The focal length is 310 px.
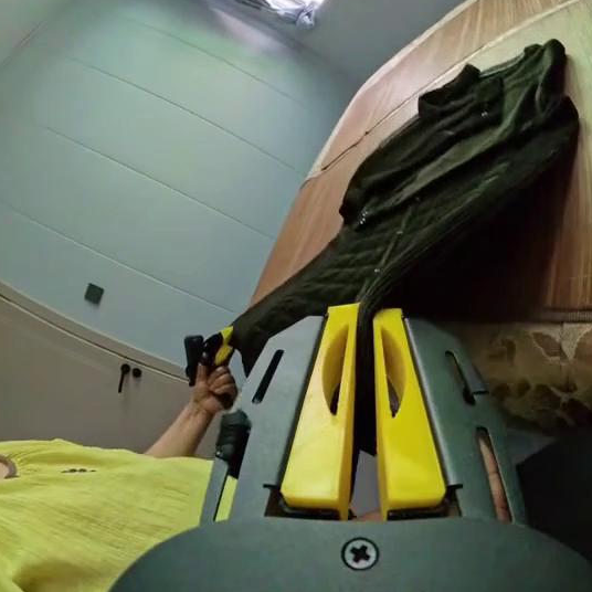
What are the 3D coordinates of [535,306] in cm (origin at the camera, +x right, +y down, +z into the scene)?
(28.4, 0.8, 29.1)

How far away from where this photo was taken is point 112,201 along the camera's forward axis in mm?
1961

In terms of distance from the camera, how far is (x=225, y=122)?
2205mm

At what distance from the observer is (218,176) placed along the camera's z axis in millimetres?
2188

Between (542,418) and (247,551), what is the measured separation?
1.301 ft

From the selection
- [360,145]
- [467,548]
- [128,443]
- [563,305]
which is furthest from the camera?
[128,443]

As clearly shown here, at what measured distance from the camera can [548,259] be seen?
296mm

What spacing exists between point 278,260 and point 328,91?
197.3cm

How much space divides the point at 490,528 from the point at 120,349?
2.318 metres

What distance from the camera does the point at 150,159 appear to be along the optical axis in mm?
2041

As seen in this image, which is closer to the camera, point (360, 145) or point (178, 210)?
point (360, 145)

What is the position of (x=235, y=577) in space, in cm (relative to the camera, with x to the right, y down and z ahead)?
(-1.4, 5.0, 4.2)

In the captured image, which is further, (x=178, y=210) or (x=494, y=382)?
(x=178, y=210)

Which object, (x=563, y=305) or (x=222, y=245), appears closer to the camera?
(x=563, y=305)

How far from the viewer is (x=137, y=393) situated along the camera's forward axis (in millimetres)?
1994

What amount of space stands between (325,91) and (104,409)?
3.088 meters

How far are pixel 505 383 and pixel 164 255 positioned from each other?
2.159 metres

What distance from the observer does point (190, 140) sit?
2126mm

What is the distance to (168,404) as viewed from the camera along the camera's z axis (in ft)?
6.758

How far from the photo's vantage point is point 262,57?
2281 mm

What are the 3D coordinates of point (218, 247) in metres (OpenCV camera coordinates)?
(-0.564, -0.343, 2.194)

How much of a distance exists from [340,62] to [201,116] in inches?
55.04

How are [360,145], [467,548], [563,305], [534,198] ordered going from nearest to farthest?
[467,548]
[563,305]
[534,198]
[360,145]
